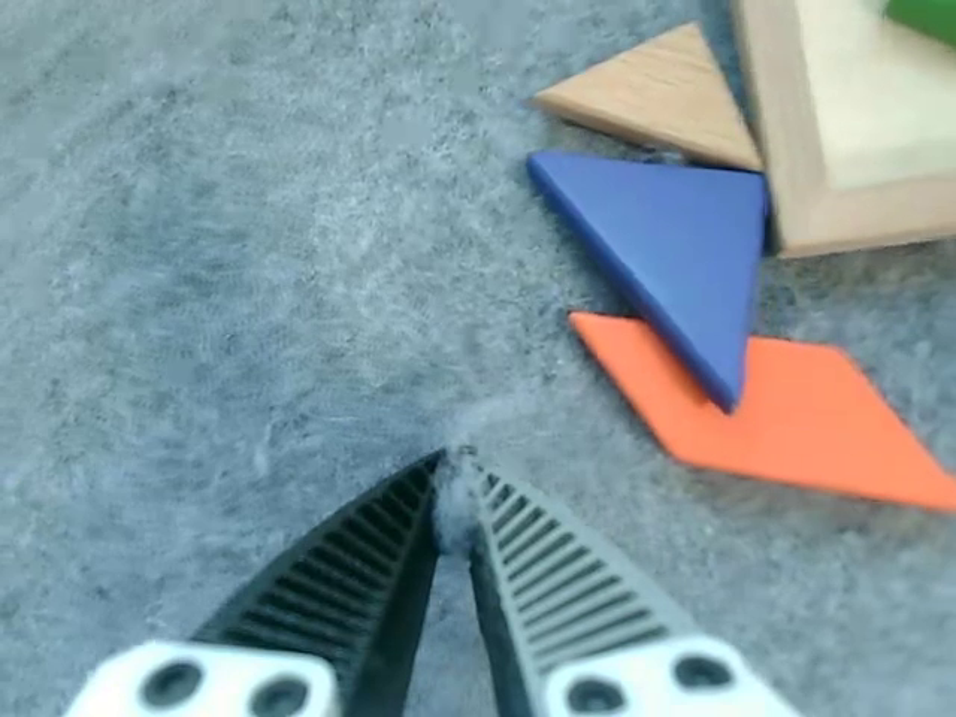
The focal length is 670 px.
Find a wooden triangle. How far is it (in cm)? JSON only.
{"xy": [656, 97], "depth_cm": 13.2}
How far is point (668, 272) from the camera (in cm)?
12.2
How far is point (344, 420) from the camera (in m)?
0.149
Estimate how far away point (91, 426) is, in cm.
16.4
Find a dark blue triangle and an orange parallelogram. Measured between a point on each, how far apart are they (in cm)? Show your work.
Dark blue triangle: pixel (665, 247), depth ≈ 12.4 cm
Orange parallelogram: pixel (777, 411), depth ≈ 11.9 cm
Offset across the image ≈ 3.5 cm
Depth offset = 12.4 − 11.9 = 0.5 cm
Straight-line distance = √(offset across the image² + depth offset²) = √(3.5² + 0.5²) = 3.5 cm
